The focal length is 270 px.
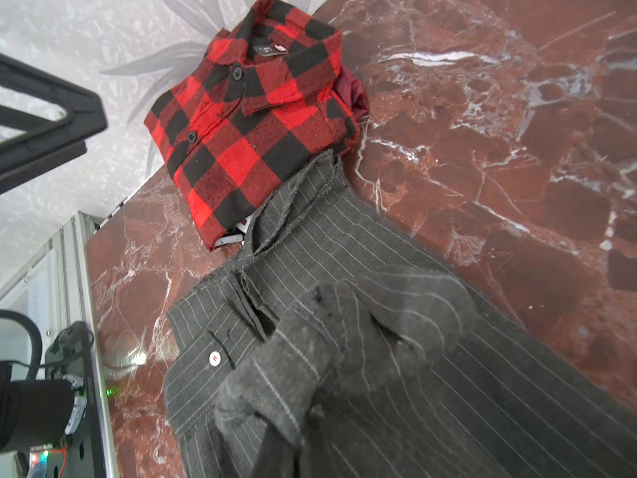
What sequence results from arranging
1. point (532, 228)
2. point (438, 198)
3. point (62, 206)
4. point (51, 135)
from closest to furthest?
point (51, 135), point (532, 228), point (438, 198), point (62, 206)

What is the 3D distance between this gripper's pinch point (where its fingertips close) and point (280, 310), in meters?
0.148

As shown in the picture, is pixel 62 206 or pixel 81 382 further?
pixel 62 206

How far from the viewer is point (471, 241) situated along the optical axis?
22.9cm

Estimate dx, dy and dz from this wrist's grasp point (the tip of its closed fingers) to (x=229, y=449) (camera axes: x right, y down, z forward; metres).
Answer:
(-0.064, 0.113, 0.122)

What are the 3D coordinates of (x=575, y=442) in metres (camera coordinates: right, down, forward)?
(0.141, 0.105, 0.162)

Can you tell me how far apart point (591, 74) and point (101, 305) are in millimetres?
580

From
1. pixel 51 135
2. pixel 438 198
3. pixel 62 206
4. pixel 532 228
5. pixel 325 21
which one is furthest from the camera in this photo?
pixel 62 206

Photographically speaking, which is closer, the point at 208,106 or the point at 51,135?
the point at 51,135

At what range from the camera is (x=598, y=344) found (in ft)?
0.606

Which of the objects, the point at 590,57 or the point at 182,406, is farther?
the point at 590,57

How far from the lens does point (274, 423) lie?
6.9cm

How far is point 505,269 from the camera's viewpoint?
0.215 meters

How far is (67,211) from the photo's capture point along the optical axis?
0.446m

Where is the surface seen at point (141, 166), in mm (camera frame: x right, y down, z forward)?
(-333, -127, 476)

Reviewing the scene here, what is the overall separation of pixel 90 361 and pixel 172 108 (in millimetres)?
321

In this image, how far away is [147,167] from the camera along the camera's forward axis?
0.484 meters

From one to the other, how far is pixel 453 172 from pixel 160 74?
45.1 centimetres

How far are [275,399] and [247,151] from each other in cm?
24.1

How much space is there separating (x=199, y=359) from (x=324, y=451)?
21.9cm

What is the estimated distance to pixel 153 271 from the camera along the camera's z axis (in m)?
0.337

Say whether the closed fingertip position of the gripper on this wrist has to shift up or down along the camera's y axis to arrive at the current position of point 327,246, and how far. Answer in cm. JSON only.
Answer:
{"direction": "up", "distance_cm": 4.5}

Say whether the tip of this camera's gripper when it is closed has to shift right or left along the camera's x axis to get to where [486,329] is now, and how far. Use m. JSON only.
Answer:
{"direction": "right", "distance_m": 0.120}

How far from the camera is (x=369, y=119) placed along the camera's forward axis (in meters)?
0.309

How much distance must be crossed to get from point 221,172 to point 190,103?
0.381 ft

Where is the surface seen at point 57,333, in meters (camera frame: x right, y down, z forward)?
(-0.377, 0.128, 0.352)

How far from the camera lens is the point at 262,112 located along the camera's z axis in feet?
0.925
